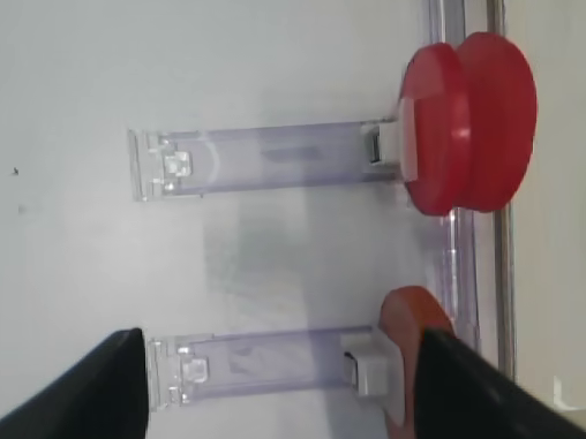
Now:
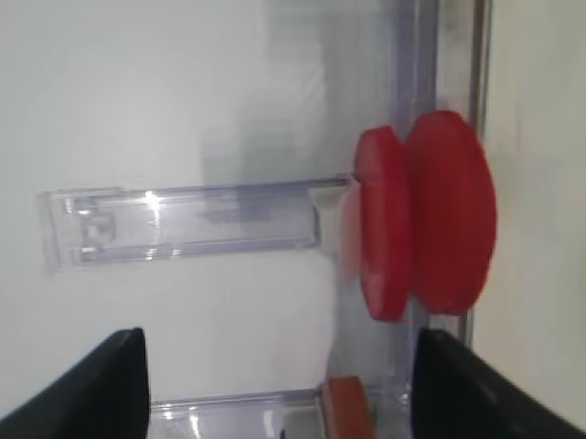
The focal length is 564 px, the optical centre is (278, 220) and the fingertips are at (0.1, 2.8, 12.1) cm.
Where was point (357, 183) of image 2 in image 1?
[410, 100]
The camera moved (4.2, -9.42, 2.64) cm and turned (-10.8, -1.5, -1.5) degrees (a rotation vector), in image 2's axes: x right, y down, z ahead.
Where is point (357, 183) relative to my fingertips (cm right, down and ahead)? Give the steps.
Match in image 1: (410, 100)
Lens distortion: small
Corrected for the turn = (410, 100) rotated by (10.8, 1.5, 1.5) degrees = (439, -14)
Parallax in y = -14 − 183 = -197 px
Pixels from centre = -14 − 220 = -234 px
Depth = (focal length × move down − pixels from centre × move ahead) / parallax = (564 × (-9.42) − (-234) × 2.64) / (-197) = (-5312.88 − (-617.76)) / (-197) = -4695.12 / (-197) = 23.8 cm
Right of the camera = (x − centre x) × depth / focal length = (357 − 278) × 23.8 / 564 = 3.3 cm
Down from the camera = (y − centre y) × depth / focal length = (183 − 220) × 23.8 / 564 = -1.6 cm
From the fingertips = (right, down, depth) − fingertips = (3.3, -1.6, 23.8) − (0.1, 2.8, 12.1) = (3.2, -4.4, 11.7) cm
Would closing now pinch that exact spot? no
